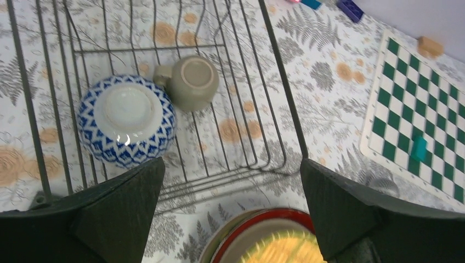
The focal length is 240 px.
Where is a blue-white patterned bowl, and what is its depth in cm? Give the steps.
Position in the image: (126, 114)
Endpoints: (80, 139), (170, 101)
Span in the image = √((170 - 80)² + (139 - 101)²) = 98 px
True span ≈ 10.3 cm
Distance = focal length × true span / span in the image = 240 × 10.3 / 98 = 25.2 cm
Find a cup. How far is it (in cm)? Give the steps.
Position in the image: (189, 79)
Endpoints: (180, 59), (197, 110)
Span in the image = √((197 - 180)² + (110 - 59)²) = 54 px
True span ≈ 6.6 cm
Distance = focal length × true span / span in the image = 240 × 6.6 / 54 = 29.3 cm
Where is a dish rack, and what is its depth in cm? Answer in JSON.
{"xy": [92, 39], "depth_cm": 32.3}
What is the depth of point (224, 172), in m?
0.35
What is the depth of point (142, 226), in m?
0.12
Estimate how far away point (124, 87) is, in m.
0.24
